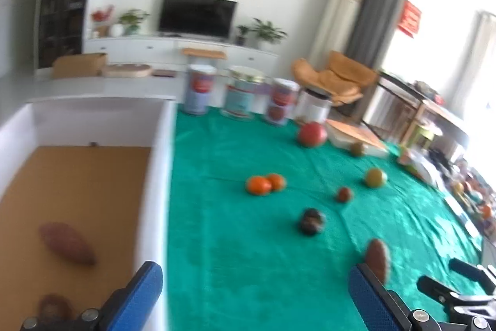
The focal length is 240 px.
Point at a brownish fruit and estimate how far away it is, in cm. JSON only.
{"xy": [69, 244], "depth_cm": 21.8}
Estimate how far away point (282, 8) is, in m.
2.253
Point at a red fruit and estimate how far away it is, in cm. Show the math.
Location: (312, 135)
Endpoints: (312, 121), (312, 147)
Size in the image = 147 − 121 = 26 px
True size ≈ 6.1 cm
Depth = focal length × true size / size in the image = 240 × 6.1 / 26 = 56.3 cm
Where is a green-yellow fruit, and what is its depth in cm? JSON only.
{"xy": [374, 177], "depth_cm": 49.2}
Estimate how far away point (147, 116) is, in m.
0.371
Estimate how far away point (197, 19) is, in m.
2.177
